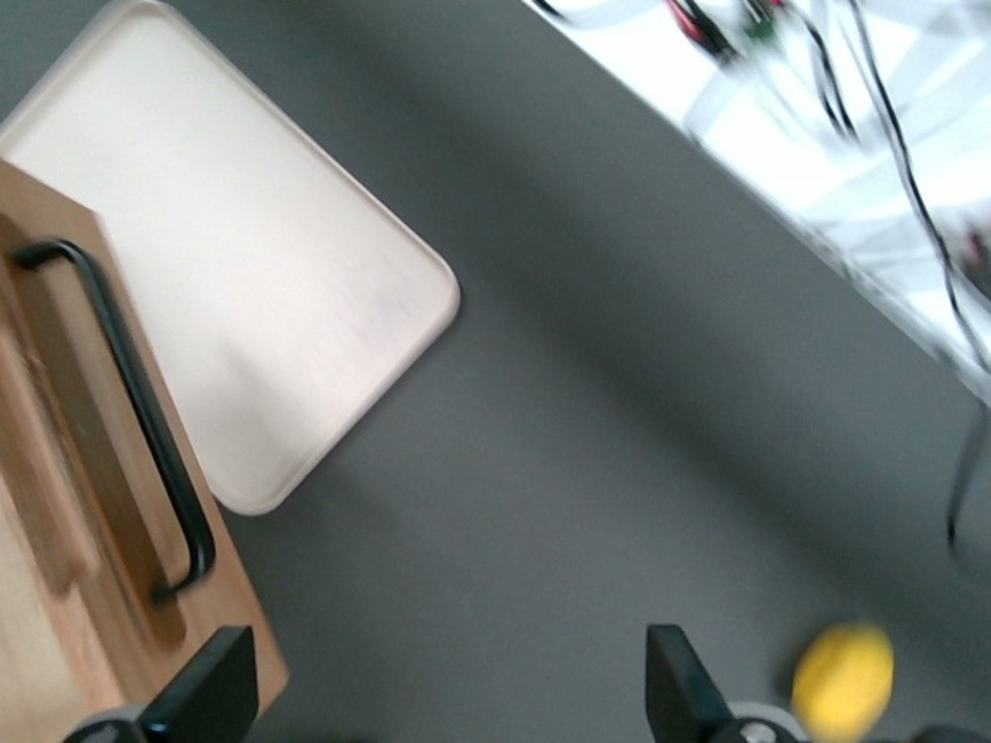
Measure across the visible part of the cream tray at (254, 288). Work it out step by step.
Actual size ≈ 40.1 cm
Opposite edges: (26, 96), (367, 413)
Size in the image = √((367 - 26)² + (413 - 96)²) = 466 px
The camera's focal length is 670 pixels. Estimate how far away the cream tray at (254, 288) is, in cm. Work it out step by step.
Depth = focal length × actual size / size in the image = 670 × 40.1 / 466 = 57.7 cm
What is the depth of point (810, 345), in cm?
55.9
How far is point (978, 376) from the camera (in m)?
0.56
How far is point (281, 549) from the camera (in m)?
0.56
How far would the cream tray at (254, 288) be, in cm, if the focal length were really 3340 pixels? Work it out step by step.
Depth = focal length × actual size / size in the image = 3340 × 40.1 / 466 = 287.4 cm
